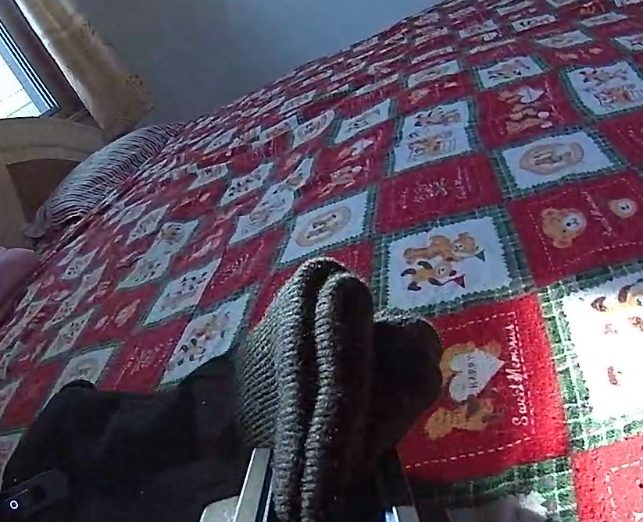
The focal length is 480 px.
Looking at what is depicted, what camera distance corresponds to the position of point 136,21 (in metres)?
2.25

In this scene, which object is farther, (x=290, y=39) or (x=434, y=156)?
(x=290, y=39)

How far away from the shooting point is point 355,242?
35.5cm

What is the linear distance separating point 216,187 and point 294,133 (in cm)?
14.4

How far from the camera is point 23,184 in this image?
1.46m

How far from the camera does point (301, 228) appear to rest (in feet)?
1.40

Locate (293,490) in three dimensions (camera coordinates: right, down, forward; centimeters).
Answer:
(-0.6, 4.8, 9.3)

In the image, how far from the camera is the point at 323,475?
94 millimetres

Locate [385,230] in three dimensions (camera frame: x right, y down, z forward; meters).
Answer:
(0.046, -0.023, 0.347)

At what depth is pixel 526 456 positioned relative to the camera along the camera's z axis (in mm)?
158

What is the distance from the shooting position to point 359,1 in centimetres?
210.3

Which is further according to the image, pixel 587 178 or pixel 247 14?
pixel 247 14

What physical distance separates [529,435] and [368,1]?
7.732ft

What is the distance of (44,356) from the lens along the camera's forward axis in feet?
1.71

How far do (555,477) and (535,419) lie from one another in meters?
0.03

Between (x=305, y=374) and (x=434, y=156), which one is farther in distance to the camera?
(x=434, y=156)

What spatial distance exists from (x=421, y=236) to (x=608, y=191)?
12.9 centimetres

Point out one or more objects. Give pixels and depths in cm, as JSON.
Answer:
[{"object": "pants", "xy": [315, 393], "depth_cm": 10.5}]
